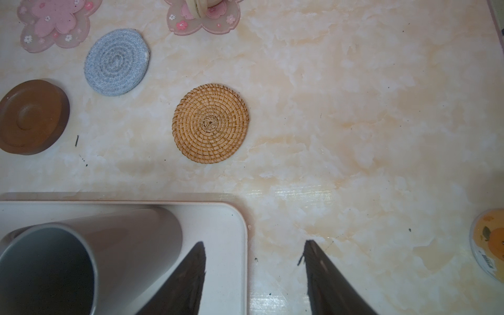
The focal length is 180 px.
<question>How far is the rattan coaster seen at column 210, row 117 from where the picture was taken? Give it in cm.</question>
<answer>24.6</answer>
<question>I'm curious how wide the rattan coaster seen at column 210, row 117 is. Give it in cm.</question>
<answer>10.7</answer>
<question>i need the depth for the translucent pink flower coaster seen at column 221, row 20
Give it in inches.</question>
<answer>11.1</answer>
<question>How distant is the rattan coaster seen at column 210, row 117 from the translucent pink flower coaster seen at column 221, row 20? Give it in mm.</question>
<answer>154</answer>
